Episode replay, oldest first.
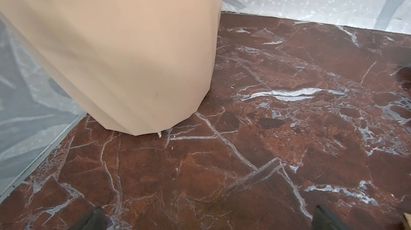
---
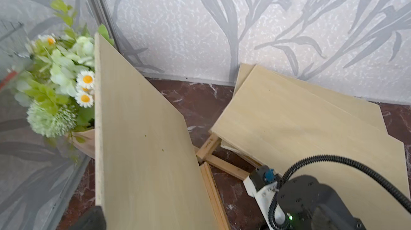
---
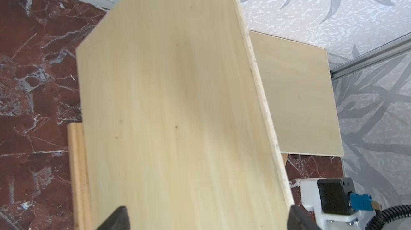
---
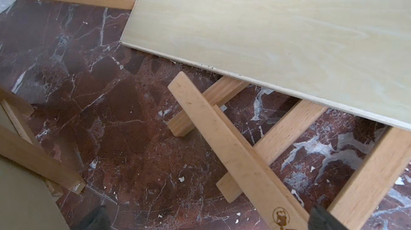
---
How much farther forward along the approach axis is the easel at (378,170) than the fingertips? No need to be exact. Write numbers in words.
Two inches
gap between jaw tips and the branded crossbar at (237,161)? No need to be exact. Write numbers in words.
Three inches
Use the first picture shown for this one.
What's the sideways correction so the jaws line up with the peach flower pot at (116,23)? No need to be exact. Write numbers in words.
Left by two inches
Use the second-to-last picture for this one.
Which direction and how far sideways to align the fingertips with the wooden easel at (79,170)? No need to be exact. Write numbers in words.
Left by eight inches
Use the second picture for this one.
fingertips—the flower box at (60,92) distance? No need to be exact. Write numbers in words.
Twelve inches
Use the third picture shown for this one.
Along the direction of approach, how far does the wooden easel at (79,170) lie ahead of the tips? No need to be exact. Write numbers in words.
Seven inches
